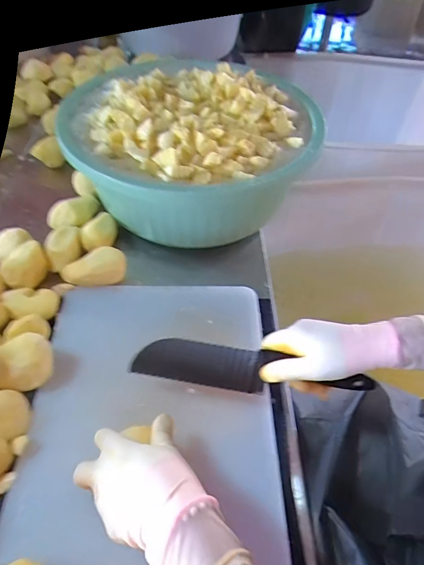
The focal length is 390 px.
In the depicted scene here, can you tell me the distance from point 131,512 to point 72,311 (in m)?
0.28

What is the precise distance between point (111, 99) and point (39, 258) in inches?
10.94

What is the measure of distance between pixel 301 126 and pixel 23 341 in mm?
485

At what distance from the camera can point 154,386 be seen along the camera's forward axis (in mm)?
457

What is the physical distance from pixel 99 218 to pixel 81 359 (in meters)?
0.23

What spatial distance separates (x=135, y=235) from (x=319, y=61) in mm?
1349

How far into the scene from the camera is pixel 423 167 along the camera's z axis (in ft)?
3.61

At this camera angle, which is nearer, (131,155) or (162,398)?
(162,398)

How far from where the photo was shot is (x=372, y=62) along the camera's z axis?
151.2 cm

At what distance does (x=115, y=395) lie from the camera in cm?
45.5

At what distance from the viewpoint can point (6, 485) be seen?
1.270ft

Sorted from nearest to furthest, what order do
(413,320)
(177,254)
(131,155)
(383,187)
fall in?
(413,320)
(131,155)
(177,254)
(383,187)

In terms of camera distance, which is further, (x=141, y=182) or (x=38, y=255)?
(x=38, y=255)

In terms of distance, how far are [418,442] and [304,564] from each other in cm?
17.2

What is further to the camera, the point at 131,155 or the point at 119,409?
the point at 131,155

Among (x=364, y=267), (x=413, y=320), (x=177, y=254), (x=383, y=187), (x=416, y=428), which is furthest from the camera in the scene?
(x=364, y=267)

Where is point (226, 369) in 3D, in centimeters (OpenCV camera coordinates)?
(1.6, 9.7, 42.7)

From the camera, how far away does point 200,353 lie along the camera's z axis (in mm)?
423

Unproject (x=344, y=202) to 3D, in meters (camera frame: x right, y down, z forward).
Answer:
(0.348, -0.211, 1.013)

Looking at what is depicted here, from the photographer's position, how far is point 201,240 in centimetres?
58.6

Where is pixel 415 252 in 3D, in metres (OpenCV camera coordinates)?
(0.581, -0.086, 1.103)

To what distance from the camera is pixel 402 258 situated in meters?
1.11

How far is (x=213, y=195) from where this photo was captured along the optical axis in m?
0.49
